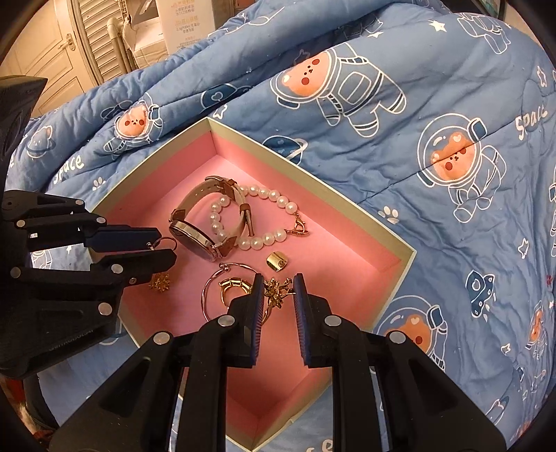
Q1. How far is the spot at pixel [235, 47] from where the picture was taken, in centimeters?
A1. Roughly 14.7 cm

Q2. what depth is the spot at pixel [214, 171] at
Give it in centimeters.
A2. Roughly 19.8 cm

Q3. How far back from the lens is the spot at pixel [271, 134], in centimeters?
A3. Roughly 19.6 cm

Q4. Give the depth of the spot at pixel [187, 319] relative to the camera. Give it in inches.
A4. Roughly 5.4 in

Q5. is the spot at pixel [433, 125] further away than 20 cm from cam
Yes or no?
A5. No

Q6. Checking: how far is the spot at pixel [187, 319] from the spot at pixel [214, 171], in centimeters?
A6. Roughly 13.6 cm

